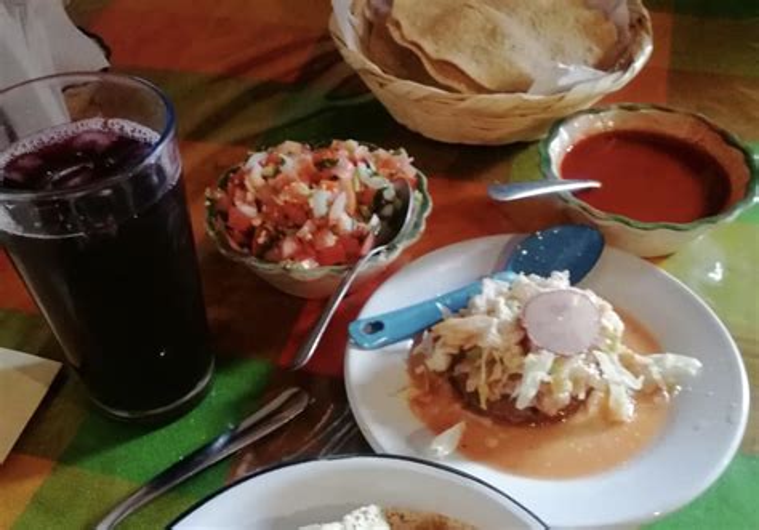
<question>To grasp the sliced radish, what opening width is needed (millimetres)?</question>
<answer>37 mm</answer>
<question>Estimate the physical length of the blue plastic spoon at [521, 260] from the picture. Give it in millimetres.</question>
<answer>138 mm</answer>
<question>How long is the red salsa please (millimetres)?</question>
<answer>94 mm</answer>
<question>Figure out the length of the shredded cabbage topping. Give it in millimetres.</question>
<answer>128 mm</answer>
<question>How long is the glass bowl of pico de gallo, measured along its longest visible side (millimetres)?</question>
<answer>116 mm</answer>
